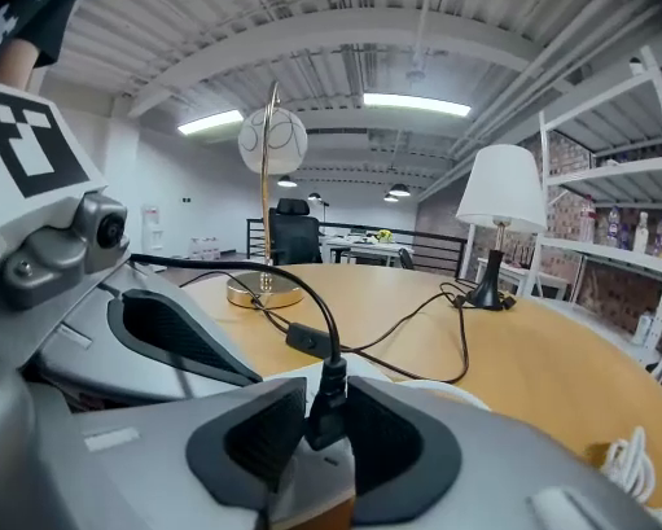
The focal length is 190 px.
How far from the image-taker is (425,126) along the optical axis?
2.35m

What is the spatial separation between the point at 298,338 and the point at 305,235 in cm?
159.0

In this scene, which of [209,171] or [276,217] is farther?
[209,171]

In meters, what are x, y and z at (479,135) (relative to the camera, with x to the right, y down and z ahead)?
(1.969, -1.780, 1.987)

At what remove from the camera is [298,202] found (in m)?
1.83

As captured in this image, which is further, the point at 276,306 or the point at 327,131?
the point at 327,131

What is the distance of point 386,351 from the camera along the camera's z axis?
207 millimetres

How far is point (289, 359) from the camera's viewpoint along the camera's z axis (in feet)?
0.59

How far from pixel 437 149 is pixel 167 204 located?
16.270 feet

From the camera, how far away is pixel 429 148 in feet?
10.20

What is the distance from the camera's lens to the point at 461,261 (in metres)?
2.84

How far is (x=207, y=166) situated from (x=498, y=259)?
4957mm

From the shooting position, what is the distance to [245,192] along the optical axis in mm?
4892

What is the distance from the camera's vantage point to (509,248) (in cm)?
181.5

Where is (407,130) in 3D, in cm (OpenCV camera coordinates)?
(110.1, -199.1, 247.1)

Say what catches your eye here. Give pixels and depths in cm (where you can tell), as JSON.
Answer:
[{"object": "table", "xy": [542, 347]}, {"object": "inline switch", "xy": [302, 338], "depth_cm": 19.0}]

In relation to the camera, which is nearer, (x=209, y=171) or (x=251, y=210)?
(x=209, y=171)

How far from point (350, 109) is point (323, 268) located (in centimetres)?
303.7
